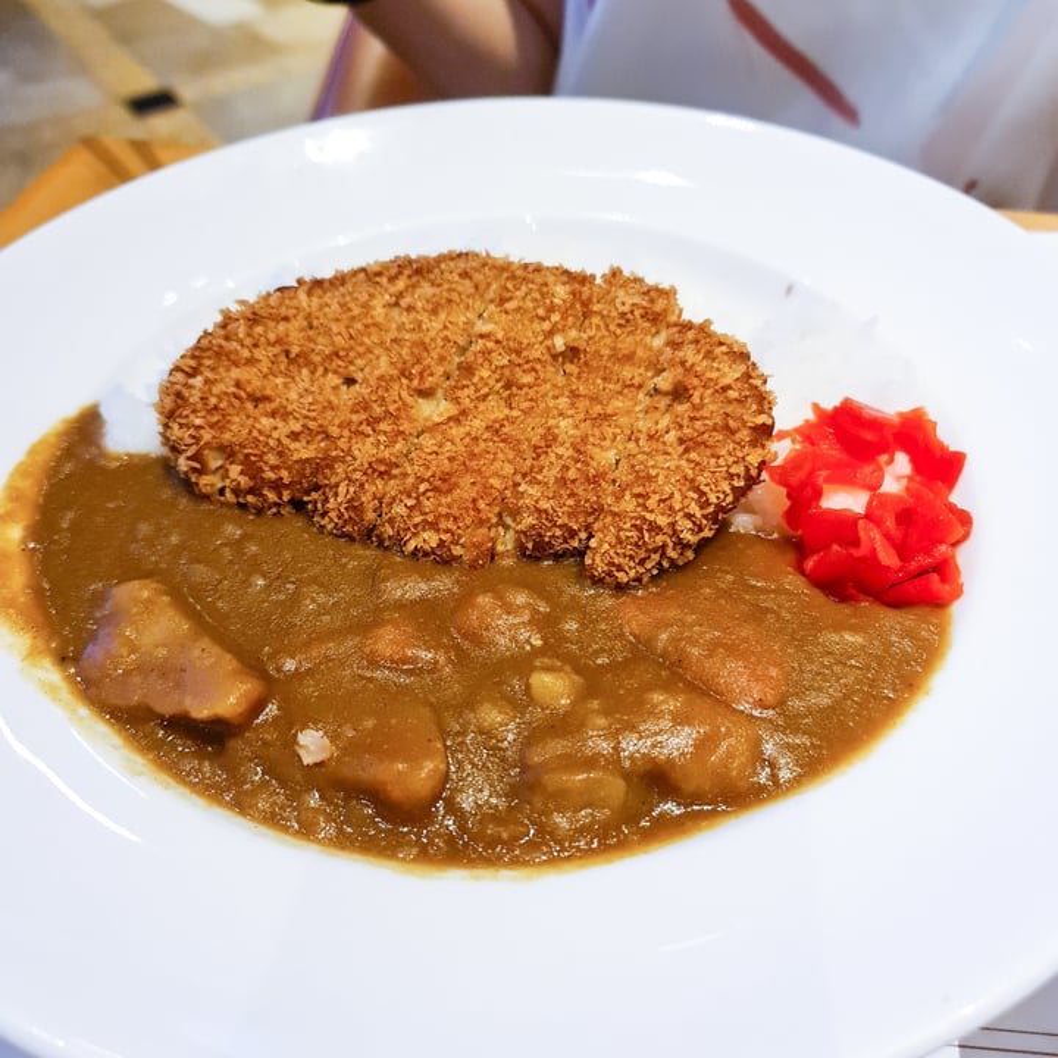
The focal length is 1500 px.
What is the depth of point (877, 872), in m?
0.288
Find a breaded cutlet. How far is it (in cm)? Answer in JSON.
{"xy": [475, 415], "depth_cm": 36.5}
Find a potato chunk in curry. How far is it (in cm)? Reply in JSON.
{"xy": [165, 661], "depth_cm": 32.3}
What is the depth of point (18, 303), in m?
0.398
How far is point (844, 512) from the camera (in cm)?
34.4
